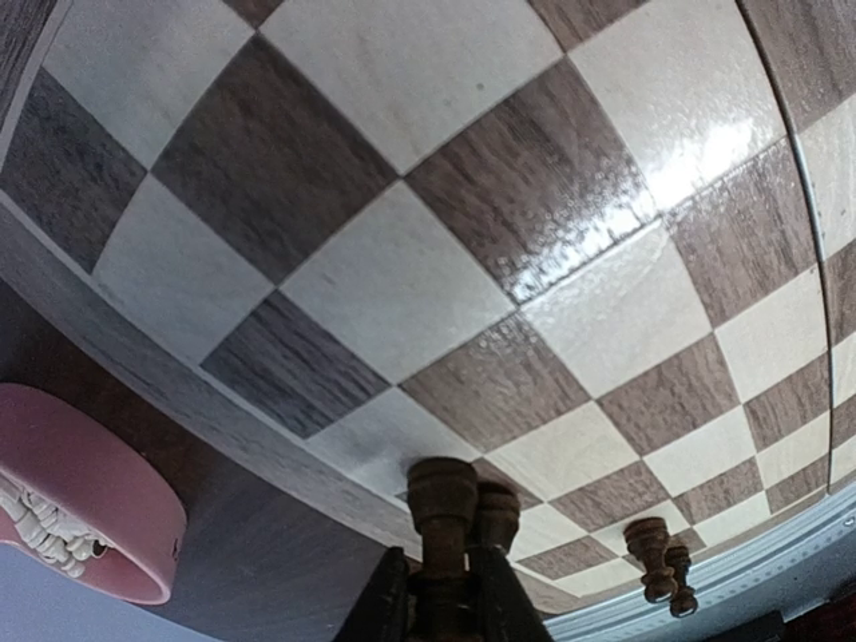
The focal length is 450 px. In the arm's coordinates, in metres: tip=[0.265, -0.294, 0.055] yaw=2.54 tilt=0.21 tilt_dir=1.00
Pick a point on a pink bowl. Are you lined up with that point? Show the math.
Pink bowl: pixel (60, 454)
Spot straight below the gripper: (444, 484)
Error right in the image ≈ -0.139 m
Error up in the image ≈ -0.007 m, after correcting for the viewing angle (in raw pixels, the point is above the landing spot)
Image right, in the arm's axes = (cos(yaw), sin(yaw)) = (cos(2.54), sin(2.54)) = (-0.824, 0.566)
Image up, in the arm's axes = (-sin(yaw), cos(yaw)) = (-0.566, -0.824)
Move = error right × image right + error up × image up = -0.139 × (-0.824, 0.566) + (-0.007) × (-0.566, -0.824) = (0.118, -0.073) m
New position = tip + move = (0.265, -0.294) + (0.118, -0.073) = (0.383, -0.367) m
Length of the move = √(0.118² + (-0.073)²) = 0.139 m
Lined up (within 0.02 m)? 0.139 ≥ 0.02, so no
